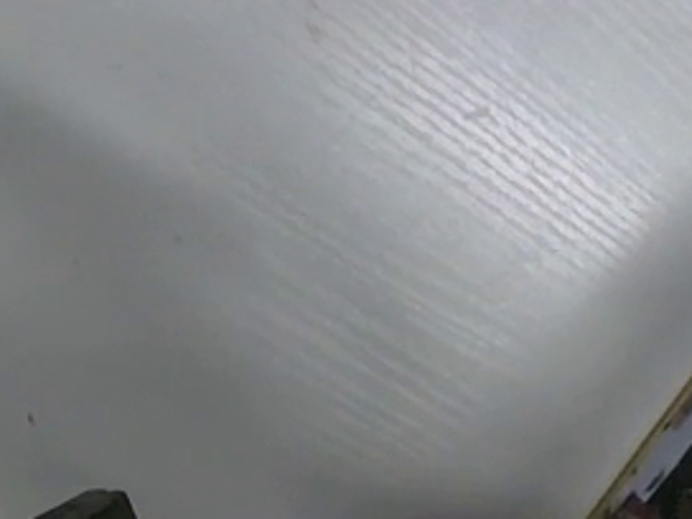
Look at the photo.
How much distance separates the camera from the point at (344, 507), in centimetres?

Roughly 26.7 centimetres from the viewpoint.

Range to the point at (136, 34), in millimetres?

That's 222 millimetres.

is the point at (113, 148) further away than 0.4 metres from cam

No

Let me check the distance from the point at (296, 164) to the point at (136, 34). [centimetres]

Looks like 4.4 centimetres.

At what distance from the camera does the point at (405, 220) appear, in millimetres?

Roughly 250 millimetres.

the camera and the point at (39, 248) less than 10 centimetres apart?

No

